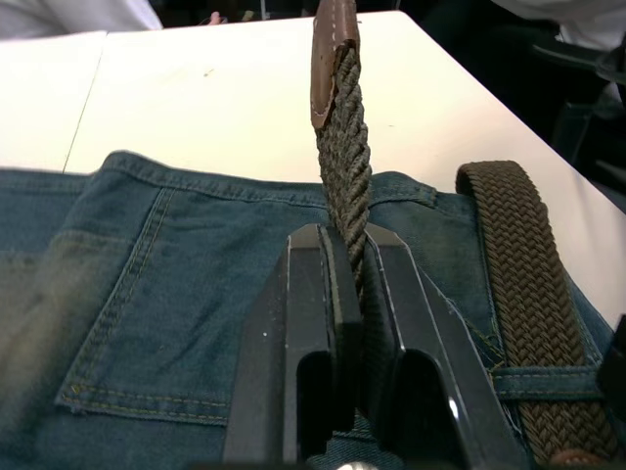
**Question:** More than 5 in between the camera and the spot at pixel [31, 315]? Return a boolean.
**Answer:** true

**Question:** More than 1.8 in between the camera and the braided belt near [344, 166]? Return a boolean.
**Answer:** true

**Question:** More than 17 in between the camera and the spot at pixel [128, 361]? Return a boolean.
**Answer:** false

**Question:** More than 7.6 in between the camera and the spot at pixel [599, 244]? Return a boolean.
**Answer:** true

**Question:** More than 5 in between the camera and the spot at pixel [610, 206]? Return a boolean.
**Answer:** true

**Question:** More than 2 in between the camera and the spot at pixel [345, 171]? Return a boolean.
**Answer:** true

